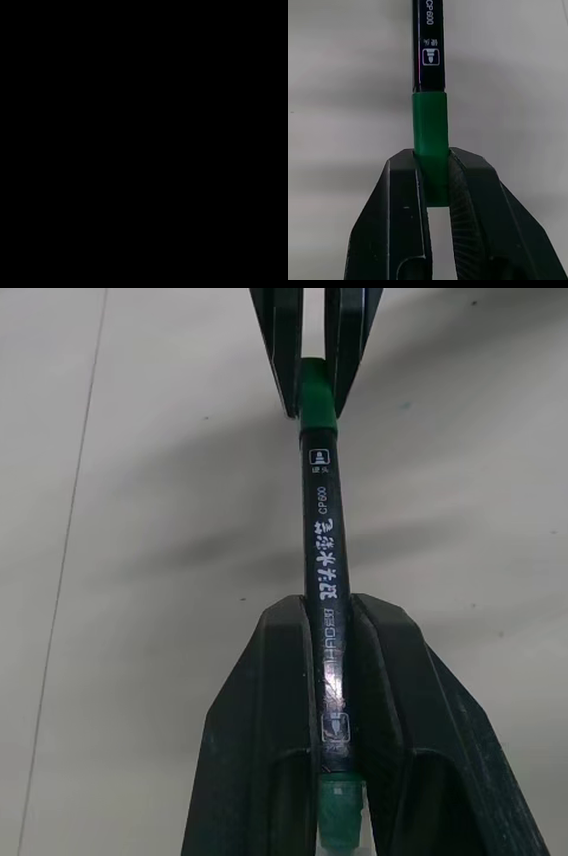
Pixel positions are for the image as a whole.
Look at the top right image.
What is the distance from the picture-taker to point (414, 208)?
0.224 feet

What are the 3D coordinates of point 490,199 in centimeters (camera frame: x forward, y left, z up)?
(7.1, -1.3, -1.2)

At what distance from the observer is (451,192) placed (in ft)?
0.295

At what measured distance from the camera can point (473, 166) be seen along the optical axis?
81 mm

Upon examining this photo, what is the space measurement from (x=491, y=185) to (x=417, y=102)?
34 millimetres

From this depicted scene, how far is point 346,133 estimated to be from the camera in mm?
177

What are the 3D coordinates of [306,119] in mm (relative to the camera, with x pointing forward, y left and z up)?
(171, 64, 11)

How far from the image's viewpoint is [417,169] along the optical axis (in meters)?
0.080

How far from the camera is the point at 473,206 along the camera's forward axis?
70mm

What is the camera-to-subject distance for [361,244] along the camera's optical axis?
6.2cm

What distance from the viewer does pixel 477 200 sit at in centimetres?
7.1

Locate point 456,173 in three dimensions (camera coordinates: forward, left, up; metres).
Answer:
(0.084, -0.007, -0.008)

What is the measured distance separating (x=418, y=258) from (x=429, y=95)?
0.165 feet

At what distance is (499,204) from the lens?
0.071 m
